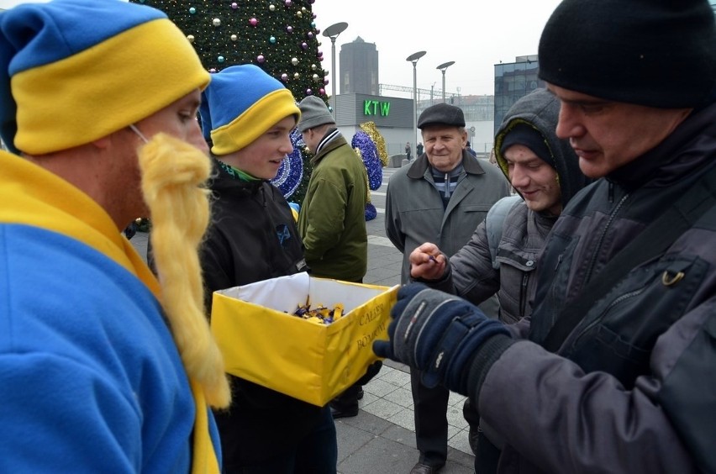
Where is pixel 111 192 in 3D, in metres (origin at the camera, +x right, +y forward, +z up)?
(-0.50, 1.05, 0.09)

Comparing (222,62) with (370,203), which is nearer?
(222,62)

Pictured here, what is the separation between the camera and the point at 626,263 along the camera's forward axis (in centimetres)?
115

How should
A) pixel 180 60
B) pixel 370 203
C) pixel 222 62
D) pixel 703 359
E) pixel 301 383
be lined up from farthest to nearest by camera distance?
pixel 370 203 > pixel 222 62 > pixel 301 383 > pixel 180 60 > pixel 703 359

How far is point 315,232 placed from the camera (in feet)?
12.3

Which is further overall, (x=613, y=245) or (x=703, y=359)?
(x=613, y=245)

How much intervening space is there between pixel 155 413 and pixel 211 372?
0.60 feet

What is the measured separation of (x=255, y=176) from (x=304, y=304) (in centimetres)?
59

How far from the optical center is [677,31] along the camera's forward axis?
1097 mm

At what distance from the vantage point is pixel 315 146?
4.22 meters

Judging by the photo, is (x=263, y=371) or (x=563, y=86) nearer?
(x=563, y=86)

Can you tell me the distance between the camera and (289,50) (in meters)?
5.50

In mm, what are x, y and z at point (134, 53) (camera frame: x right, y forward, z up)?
(-442, 1019, 363)

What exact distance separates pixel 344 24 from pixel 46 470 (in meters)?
16.4

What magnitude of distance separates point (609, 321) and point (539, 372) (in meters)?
0.19

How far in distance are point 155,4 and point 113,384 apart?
5315 mm

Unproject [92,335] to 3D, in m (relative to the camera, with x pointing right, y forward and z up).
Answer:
(-0.40, 0.78, -0.15)

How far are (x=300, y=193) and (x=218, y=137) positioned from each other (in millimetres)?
3822

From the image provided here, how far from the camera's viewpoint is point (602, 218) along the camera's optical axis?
4.31ft

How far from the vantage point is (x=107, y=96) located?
994 mm

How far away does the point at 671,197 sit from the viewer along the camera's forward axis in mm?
1143

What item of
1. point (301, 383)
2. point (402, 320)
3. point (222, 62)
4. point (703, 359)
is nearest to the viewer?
point (703, 359)

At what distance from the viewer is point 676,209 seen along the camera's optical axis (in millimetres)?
1105
